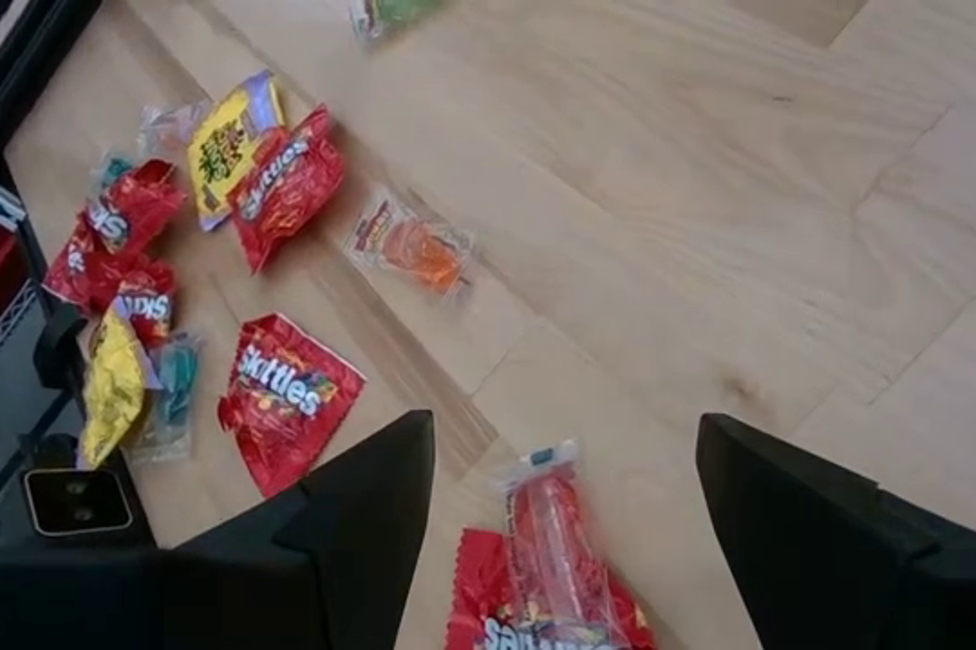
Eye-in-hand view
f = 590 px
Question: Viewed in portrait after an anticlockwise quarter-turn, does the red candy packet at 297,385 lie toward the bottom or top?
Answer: Bottom

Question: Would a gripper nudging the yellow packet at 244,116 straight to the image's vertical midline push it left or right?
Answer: Right

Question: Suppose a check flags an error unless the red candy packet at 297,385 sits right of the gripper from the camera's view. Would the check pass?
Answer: No

